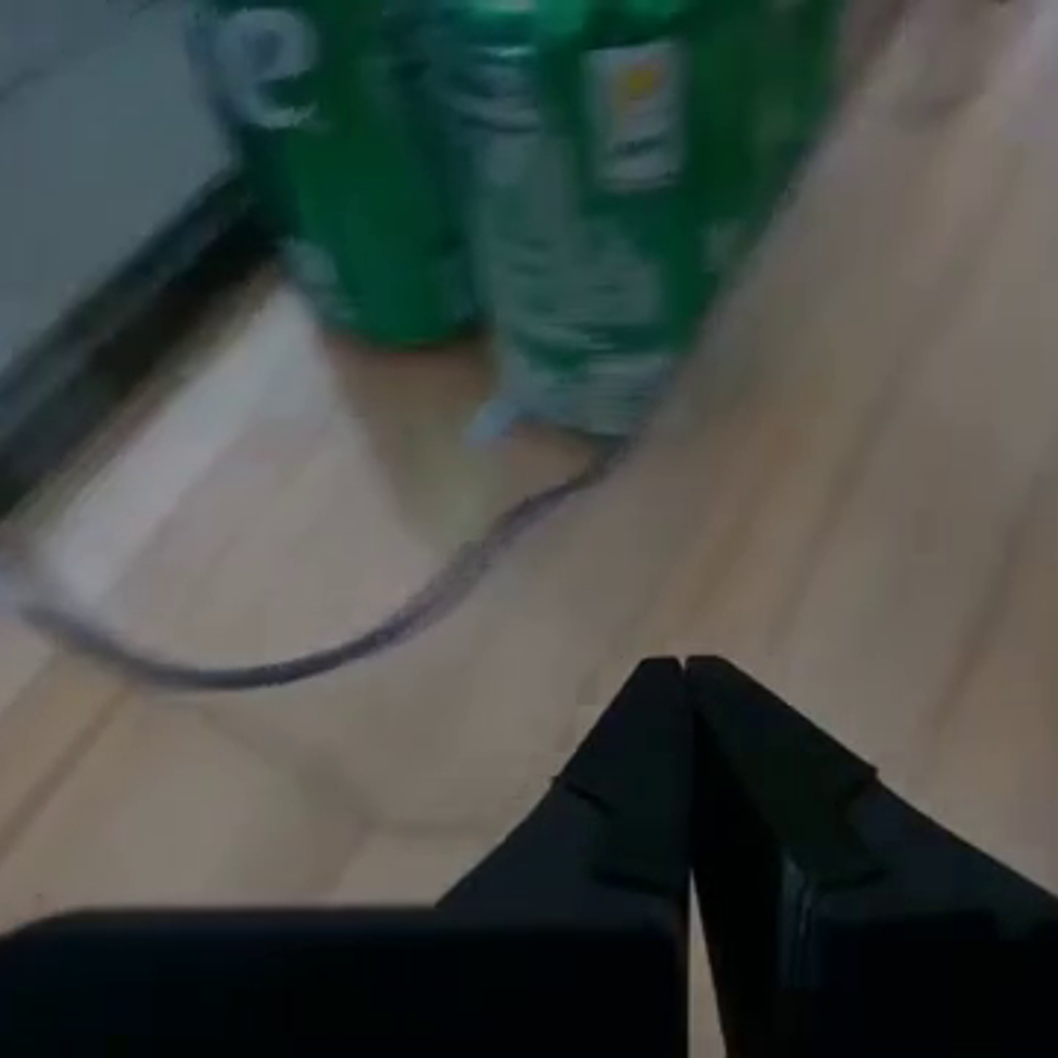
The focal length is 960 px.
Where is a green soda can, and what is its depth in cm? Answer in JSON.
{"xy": [565, 69], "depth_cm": 15.3}
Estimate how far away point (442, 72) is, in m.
0.169
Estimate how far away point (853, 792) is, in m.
0.072
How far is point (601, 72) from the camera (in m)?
0.153
